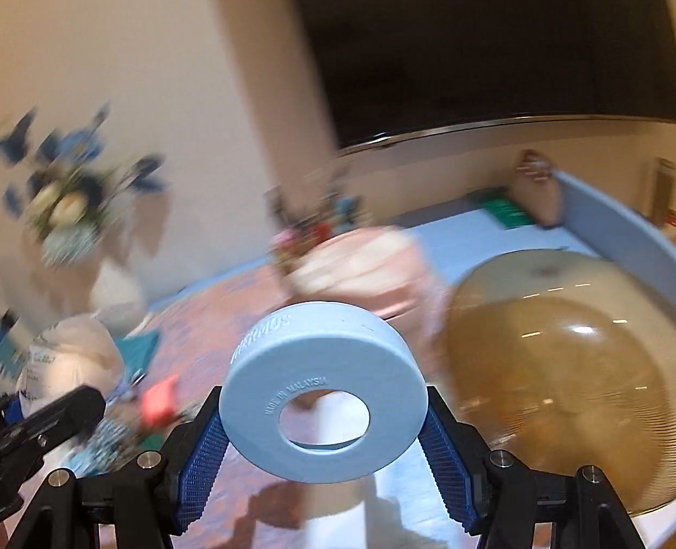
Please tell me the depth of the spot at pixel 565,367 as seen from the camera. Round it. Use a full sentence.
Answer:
Looking through the camera, the spot at pixel 565,367 is about 26 cm away.
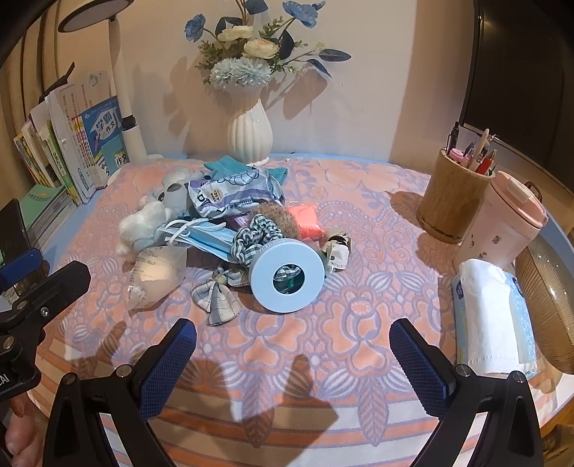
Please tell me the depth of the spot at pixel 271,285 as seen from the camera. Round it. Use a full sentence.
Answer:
Looking through the camera, the spot at pixel 271,285 is about 20 cm away.
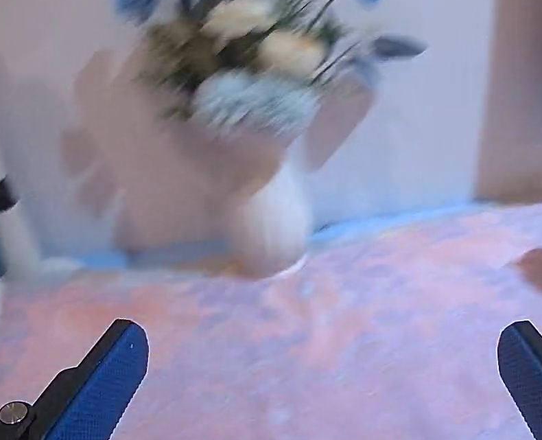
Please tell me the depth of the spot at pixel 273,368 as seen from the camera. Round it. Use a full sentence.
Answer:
Looking through the camera, the spot at pixel 273,368 is about 34 cm away.
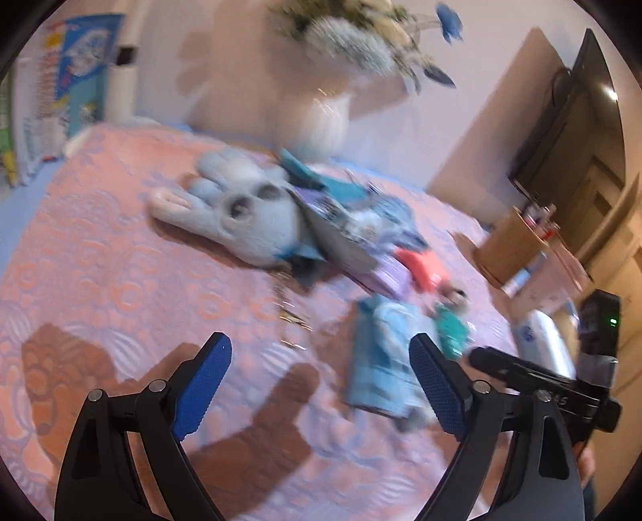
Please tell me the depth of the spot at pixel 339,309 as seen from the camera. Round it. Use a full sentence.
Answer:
Looking through the camera, the spot at pixel 339,309 is about 19 cm away.
